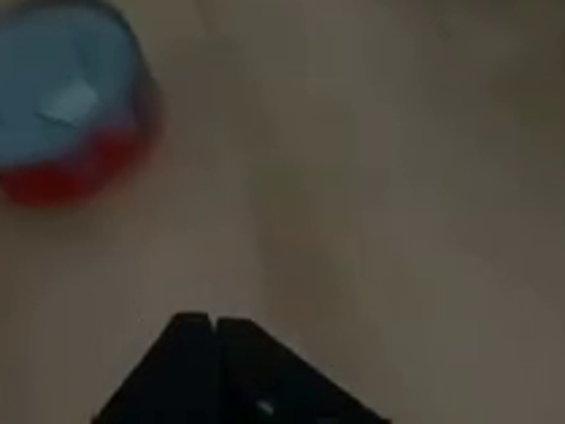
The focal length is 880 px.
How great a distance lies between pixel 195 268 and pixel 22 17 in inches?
5.13

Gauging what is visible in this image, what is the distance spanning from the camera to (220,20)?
0.372 meters

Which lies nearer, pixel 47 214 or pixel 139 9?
pixel 47 214

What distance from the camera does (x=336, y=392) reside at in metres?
0.085

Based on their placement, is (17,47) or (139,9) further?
(139,9)

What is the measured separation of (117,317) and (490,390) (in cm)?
12.5

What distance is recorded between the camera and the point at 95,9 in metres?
0.343

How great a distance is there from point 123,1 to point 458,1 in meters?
0.145

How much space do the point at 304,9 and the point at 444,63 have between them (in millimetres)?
64

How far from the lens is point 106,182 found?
335 mm

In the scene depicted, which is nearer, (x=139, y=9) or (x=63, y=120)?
(x=63, y=120)

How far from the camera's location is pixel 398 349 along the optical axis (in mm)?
284

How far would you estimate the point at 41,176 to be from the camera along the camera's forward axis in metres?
0.318

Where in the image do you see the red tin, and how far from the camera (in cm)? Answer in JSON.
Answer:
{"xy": [50, 98], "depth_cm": 32.6}

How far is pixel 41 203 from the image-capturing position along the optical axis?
0.331 m

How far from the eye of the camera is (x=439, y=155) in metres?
0.318

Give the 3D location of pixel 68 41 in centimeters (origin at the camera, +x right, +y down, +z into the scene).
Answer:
(-8.5, -6.8, 33.8)

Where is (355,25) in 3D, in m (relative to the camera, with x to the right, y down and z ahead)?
(0.027, -0.074, 0.356)
